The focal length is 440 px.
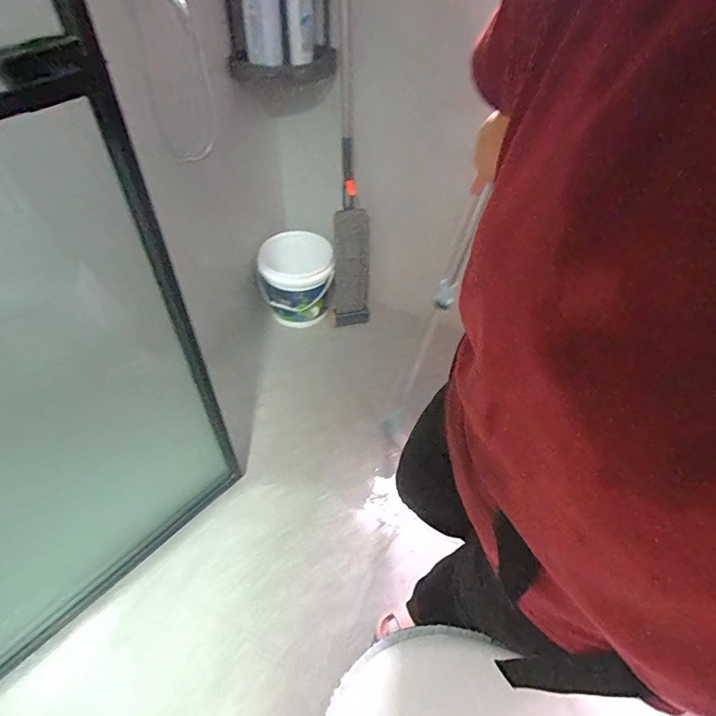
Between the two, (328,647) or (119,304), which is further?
(119,304)

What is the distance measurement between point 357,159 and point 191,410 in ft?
2.975

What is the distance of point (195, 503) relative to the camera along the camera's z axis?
1196mm

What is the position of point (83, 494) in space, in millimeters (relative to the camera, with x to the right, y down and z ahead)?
(-707, 352, 1139)

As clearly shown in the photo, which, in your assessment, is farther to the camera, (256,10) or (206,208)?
(206,208)

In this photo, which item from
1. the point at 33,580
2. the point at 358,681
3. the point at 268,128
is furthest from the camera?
the point at 268,128

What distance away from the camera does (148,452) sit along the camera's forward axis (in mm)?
1223

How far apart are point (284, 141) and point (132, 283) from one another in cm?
63.9

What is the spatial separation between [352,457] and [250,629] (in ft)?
1.618

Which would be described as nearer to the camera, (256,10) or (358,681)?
(358,681)

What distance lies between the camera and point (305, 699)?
0.915 m

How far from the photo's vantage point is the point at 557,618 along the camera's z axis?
0.399 meters

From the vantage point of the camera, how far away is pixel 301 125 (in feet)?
4.630

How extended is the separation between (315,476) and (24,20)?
1.095 meters

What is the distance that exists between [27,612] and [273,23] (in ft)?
4.952

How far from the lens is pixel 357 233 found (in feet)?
4.788

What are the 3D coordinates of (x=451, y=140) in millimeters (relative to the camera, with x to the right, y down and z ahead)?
(332, -773, 1570)

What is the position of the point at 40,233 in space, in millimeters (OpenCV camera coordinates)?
(-729, -287, 1015)

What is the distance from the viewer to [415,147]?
149.0cm

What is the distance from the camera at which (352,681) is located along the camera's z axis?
614 millimetres

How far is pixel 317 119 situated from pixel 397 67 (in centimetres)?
29.5

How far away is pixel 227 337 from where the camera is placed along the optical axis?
1.529 meters

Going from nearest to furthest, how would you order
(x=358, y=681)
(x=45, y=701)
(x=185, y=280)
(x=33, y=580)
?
(x=358, y=681)
(x=45, y=701)
(x=33, y=580)
(x=185, y=280)
